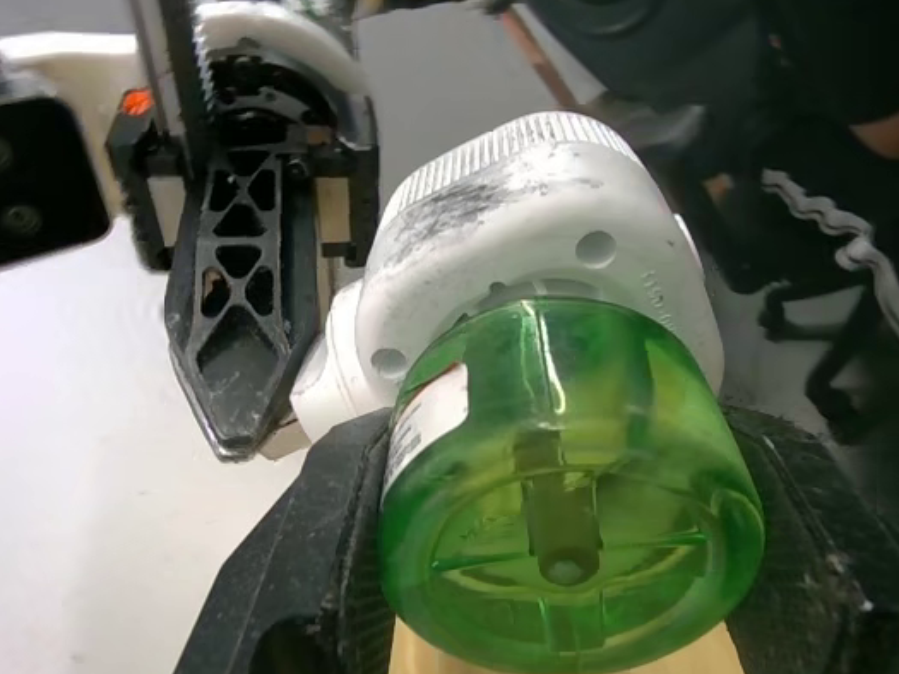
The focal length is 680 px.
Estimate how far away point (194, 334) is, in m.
0.119
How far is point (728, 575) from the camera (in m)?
0.071
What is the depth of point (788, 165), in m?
0.889
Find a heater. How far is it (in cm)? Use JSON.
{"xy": [526, 224], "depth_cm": 8.6}
